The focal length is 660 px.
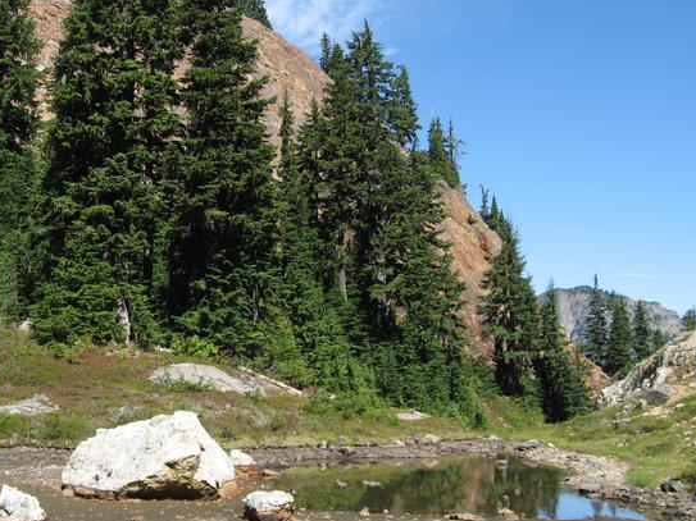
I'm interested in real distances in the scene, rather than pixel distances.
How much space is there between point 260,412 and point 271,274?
11629 mm

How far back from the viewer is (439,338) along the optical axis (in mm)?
56750

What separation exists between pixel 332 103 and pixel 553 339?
105ft

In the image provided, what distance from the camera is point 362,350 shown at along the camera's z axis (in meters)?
52.4

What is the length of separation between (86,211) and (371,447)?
1905cm

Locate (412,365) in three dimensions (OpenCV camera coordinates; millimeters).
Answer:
(4801, 7972, 50440)

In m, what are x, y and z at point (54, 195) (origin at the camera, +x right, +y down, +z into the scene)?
(-17.11, -3.82, 37.54)

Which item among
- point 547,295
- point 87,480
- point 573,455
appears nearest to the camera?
point 87,480

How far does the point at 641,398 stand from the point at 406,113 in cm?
4103

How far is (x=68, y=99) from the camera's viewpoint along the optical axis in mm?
36113

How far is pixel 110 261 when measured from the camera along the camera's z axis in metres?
35.2

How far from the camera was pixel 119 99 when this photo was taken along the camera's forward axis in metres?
37.6

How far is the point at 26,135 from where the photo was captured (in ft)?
184

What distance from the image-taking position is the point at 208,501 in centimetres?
1737

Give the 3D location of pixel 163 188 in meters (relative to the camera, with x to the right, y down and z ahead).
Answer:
(-11.09, -4.31, 39.15)

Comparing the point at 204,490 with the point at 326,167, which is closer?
the point at 204,490

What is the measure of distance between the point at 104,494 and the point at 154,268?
2606cm

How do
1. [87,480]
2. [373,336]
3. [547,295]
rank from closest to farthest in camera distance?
[87,480], [373,336], [547,295]

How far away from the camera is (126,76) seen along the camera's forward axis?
36828 millimetres

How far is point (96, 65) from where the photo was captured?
3681 cm

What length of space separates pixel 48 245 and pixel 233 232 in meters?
10.8

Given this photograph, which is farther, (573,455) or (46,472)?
(573,455)

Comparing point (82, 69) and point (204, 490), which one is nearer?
point (204, 490)
